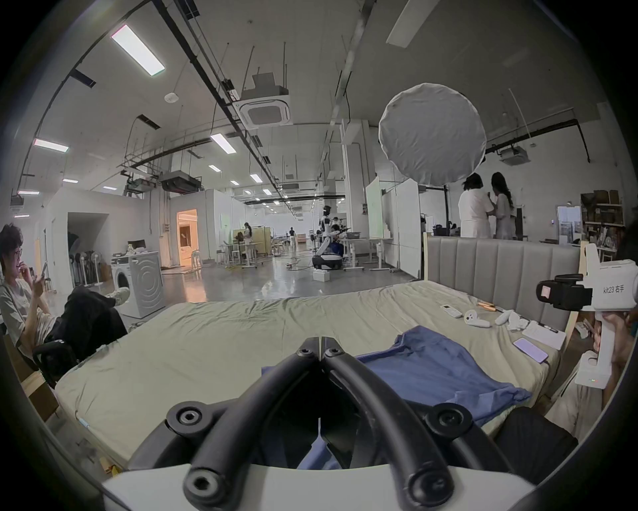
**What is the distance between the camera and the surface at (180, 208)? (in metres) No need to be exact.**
6.25 metres.

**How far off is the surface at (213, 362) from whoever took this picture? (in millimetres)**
525 millimetres.

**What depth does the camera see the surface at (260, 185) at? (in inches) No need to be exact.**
302 inches.

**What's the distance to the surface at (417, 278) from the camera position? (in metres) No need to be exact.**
2.93 metres.

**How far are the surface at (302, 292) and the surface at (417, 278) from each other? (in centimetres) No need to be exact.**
194 centimetres.

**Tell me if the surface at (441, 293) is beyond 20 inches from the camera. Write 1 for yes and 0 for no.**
1

